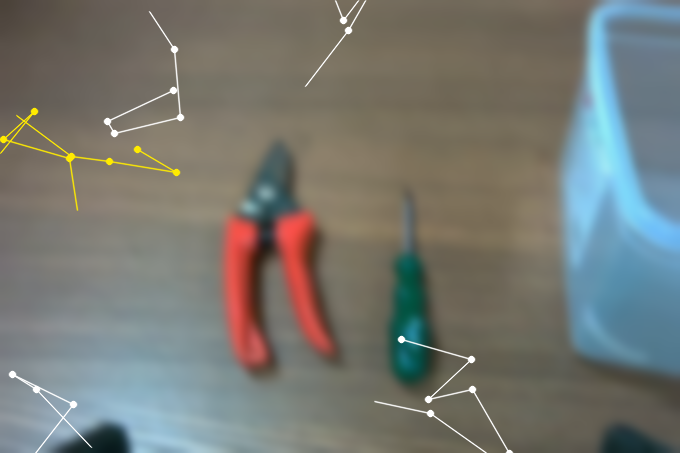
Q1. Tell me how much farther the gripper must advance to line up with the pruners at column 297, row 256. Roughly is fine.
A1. Roughly 0.17 m.

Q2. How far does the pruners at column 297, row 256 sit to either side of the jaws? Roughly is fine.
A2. 0.04 m left.

